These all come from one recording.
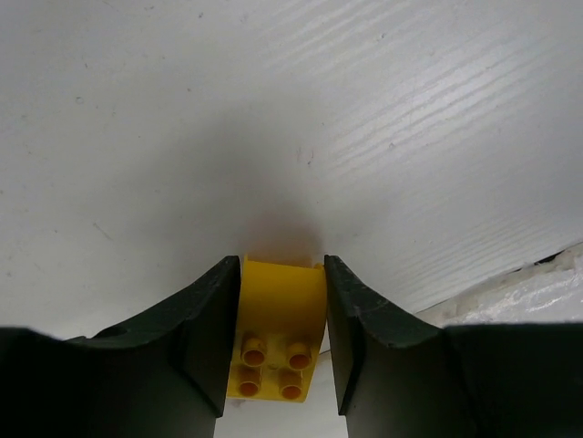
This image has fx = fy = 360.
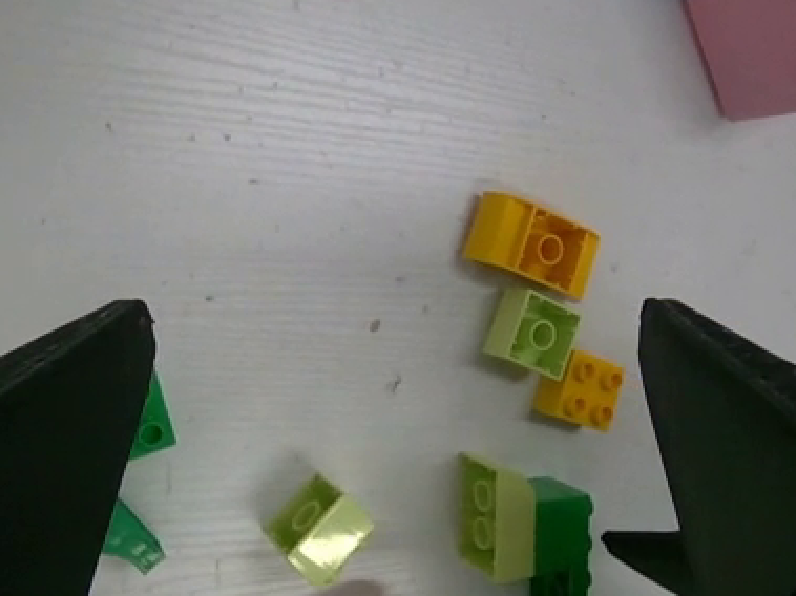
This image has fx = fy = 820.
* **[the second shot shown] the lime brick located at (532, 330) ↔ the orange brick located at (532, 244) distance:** 0.04 m
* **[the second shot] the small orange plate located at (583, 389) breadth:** 0.04 m
